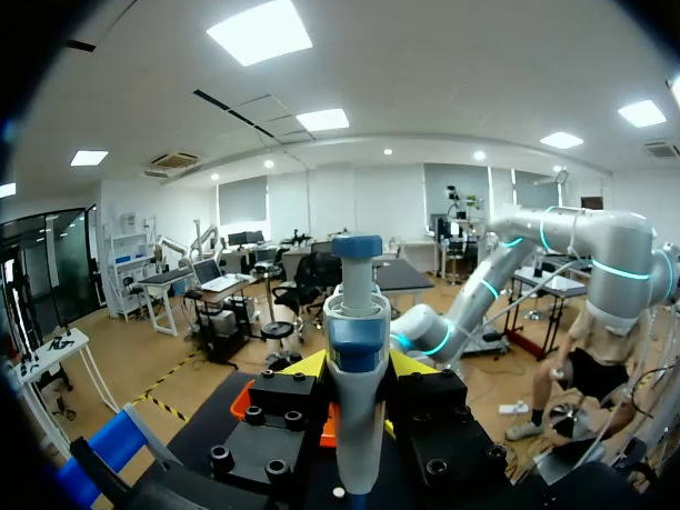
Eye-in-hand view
> How far back from the lens is the surface at [516, 357]?
1.61 m.
> Measure the surface at [512, 329] to the surface at [516, 357], straight line.
0.47 m.
> Can you tell how far the surface at [301, 281] is from the camera?
2.55 m.
> Say the depth of the surface at [512, 135].
2.54 m.
> Report the depth value at the surface at [249, 289].
4.38 m.
> Tell me which of the surface at [512, 329] and the surface at [398, 165] is more distant from the lens.
The surface at [398, 165].
